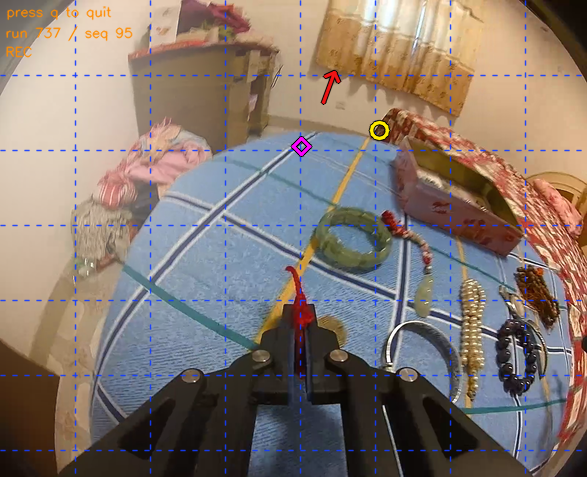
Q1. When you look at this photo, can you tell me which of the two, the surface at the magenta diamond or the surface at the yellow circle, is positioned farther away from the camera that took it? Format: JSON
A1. {"result": "surface at the yellow circle"}

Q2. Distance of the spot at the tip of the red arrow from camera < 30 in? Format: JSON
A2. {"result": false}

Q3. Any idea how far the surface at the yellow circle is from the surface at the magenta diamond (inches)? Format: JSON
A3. {"result_in": 50}

